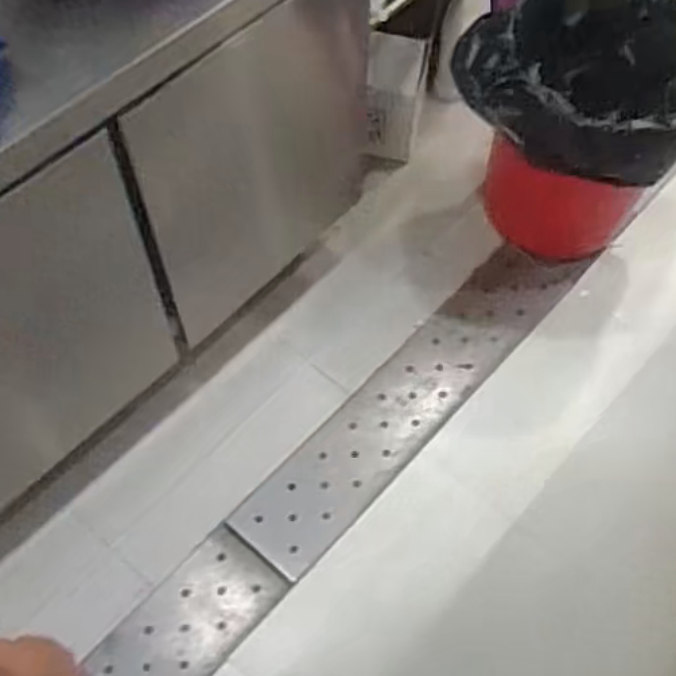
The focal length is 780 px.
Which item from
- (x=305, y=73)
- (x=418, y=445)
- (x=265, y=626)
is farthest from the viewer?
(x=305, y=73)

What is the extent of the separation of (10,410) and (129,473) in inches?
11.32

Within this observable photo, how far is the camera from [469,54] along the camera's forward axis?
1.588 m

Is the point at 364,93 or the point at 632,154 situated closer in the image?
the point at 632,154

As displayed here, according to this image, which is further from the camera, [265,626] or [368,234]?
[368,234]

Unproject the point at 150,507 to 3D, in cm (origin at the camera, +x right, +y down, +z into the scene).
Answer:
(-39.7, 35.9, 164.4)

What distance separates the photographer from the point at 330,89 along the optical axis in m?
2.104

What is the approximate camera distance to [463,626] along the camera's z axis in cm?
155.0

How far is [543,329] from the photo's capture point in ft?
6.291

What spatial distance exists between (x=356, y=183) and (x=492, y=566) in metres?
1.136

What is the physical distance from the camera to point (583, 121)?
1615 millimetres

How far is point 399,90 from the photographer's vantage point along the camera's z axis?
2.027 meters

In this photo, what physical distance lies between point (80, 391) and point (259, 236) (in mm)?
1008

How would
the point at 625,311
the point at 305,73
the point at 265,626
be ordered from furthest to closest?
the point at 305,73
the point at 625,311
the point at 265,626

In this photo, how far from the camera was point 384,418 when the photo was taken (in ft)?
5.722

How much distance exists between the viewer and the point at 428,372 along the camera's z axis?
5.885 ft

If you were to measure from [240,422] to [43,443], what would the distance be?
41.0 centimetres

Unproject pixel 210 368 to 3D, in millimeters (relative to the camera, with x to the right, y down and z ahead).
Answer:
(-287, 72, 1785)

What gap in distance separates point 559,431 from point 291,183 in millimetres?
1075

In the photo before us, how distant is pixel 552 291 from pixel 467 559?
68.0cm

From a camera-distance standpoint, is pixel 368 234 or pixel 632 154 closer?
pixel 632 154

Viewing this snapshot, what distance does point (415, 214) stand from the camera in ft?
6.775

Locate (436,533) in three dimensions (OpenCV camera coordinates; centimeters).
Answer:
(21.8, 43.2, 168.0)
